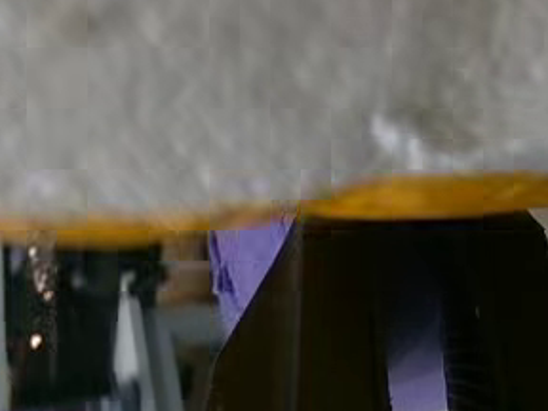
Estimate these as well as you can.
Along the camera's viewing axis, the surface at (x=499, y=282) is 6.8 centimeters out.
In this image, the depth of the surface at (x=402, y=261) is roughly 7.5 centimeters.
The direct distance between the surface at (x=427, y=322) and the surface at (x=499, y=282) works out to 1.3 centimeters.
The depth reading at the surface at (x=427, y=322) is 7.9 centimeters.
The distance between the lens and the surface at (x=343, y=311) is 6.7 centimeters.
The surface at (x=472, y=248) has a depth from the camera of 7.0 centimeters.
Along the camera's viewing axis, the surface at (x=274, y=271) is 7.2 centimeters out.
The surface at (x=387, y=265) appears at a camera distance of 7.5 centimeters.
